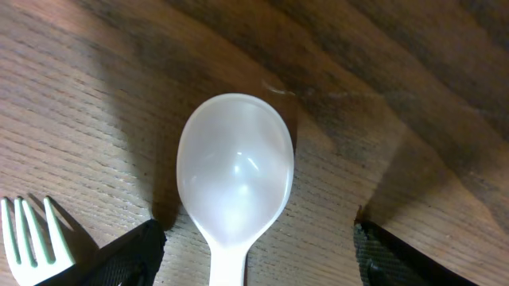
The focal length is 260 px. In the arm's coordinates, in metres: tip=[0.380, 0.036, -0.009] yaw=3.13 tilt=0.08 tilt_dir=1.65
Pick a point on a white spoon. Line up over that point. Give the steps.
White spoon: pixel (235, 149)
Going straight down, the gripper lands at: (253, 234)
Error right in the picture: about -0.005 m
Error up in the picture: about 0.038 m
Picture right, in the arm's axes = (cos(yaw), sin(yaw)) = (cos(3.13), sin(3.13)) = (-1.000, 0.012)
Picture up, in the arm's axes = (-sin(yaw), cos(yaw)) = (-0.012, -1.000)
Move = error right * picture right + error up * picture up = -0.005 * (-1.000, 0.012) + 0.038 * (-0.012, -1.000) = (0.005, -0.038) m
Target = tip + move = (0.380, 0.036) + (0.005, -0.038) = (0.385, -0.002) m
Distance to move = sqrt(0.005^2 + (-0.038)^2) = 0.038 m
Lined up to begin with (within 0.02 m)? 0.038 >= 0.02, so no
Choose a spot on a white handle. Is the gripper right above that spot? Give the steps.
White handle: pixel (227, 260)
Going straight down, the gripper lands at: (253, 234)
Error right in the picture: about -0.010 m
Error up in the picture: about -0.009 m
Picture right, in the arm's axes = (cos(yaw), sin(yaw)) = (cos(3.13), sin(3.13)) = (-1.000, 0.012)
Picture up, in the arm's axes = (-sin(yaw), cos(yaw)) = (-0.012, -1.000)
Move = error right * picture right + error up * picture up = -0.010 * (-1.000, 0.012) + (-0.009) * (-0.012, -1.000) = (0.010, 0.009) m
Target = tip + move = (0.380, 0.036) + (0.010, 0.009) = (0.390, 0.045) m
Distance to move = sqrt(0.010^2 + 0.009^2) = 0.013 m
Lined up (within 0.02 m)? 0.013 < 0.02, so yes
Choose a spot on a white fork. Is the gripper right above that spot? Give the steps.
White fork: pixel (30, 270)
Going straight down, the gripper lands at: (253, 234)
Error right in the picture: about -0.083 m
Error up in the picture: about -0.012 m
Picture right, in the arm's axes = (cos(yaw), sin(yaw)) = (cos(3.13), sin(3.13)) = (-1.000, 0.012)
Picture up, in the arm's axes = (-sin(yaw), cos(yaw)) = (-0.012, -1.000)
Move = error right * picture right + error up * picture up = -0.083 * (-1.000, 0.012) + (-0.012) * (-0.012, -1.000) = (0.083, 0.011) m
Target = tip + move = (0.380, 0.036) + (0.083, 0.011) = (0.463, 0.047) m
Distance to move = sqrt(0.083^2 + 0.011^2) = 0.084 m
Lined up (within 0.02 m)? 0.084 >= 0.02, so no
